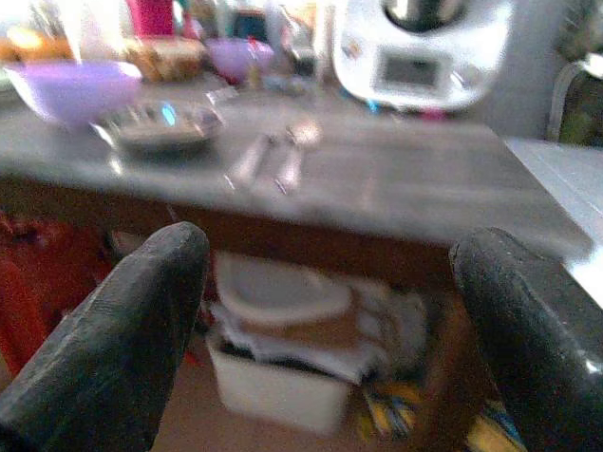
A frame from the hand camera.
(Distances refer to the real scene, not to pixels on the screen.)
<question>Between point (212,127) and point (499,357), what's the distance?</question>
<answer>41.6 cm</answer>
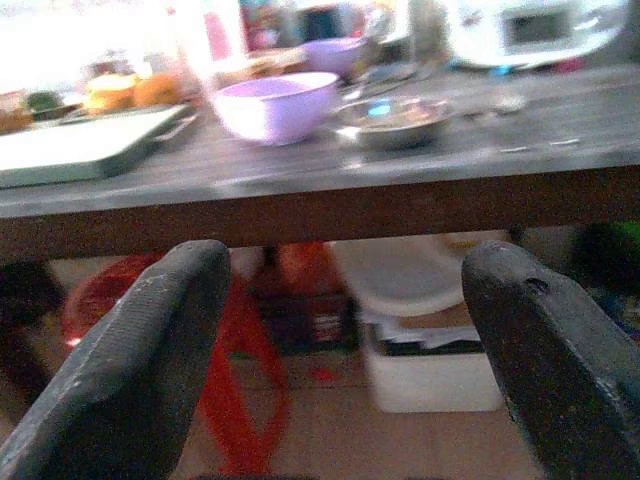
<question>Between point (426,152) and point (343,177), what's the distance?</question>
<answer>9.0 cm</answer>
